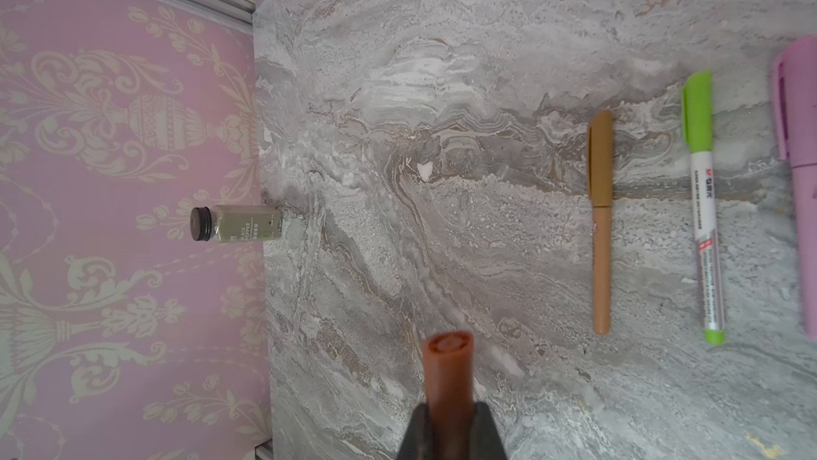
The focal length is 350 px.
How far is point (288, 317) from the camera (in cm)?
52.7
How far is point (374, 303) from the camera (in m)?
0.395
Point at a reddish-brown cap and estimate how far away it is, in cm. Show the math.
Pixel: (449, 368)
Opposite edges: (429, 412), (473, 412)
Size in the image = 473 - 429 = 44 px
Physical size ≈ 1.1 cm
Depth = focal length · physical size / size in the image = 350 · 1.1 / 44 = 8.8 cm
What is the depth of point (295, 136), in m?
0.504
